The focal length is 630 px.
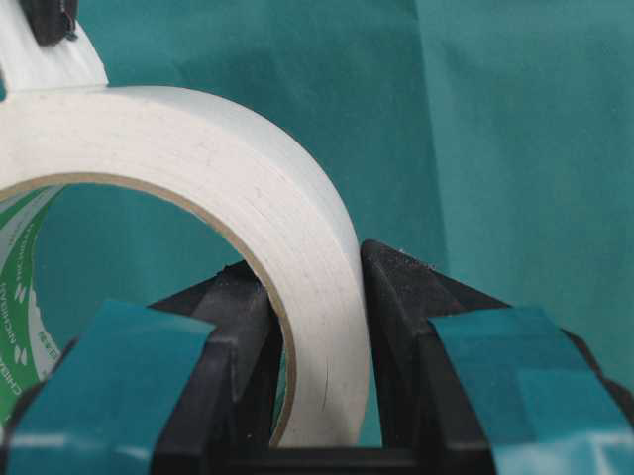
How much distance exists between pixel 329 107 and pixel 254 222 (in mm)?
207

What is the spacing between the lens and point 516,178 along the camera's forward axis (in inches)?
12.41

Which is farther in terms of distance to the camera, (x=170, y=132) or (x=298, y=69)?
(x=298, y=69)

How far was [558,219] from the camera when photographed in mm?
318

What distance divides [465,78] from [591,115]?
0.066 m

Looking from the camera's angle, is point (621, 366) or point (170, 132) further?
point (621, 366)

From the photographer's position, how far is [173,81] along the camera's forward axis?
312 mm

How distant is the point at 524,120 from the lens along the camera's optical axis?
1.021 ft

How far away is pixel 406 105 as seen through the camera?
0.310 m

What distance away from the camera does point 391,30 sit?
0.305m

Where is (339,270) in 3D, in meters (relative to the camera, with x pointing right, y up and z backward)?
(0.006, -0.007, -0.118)

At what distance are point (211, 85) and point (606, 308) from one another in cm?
23.1

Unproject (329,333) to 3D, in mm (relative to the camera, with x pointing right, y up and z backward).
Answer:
(5, -19, -122)

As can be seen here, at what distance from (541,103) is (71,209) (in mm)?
241

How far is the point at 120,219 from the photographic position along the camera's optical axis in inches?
12.65

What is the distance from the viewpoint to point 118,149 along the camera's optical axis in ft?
0.359

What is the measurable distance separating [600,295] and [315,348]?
0.821ft

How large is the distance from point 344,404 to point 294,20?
0.740 ft

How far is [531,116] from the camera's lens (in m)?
0.311

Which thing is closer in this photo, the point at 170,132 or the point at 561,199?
the point at 170,132

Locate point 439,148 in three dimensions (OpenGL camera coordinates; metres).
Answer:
(0.066, 0.042, -0.313)
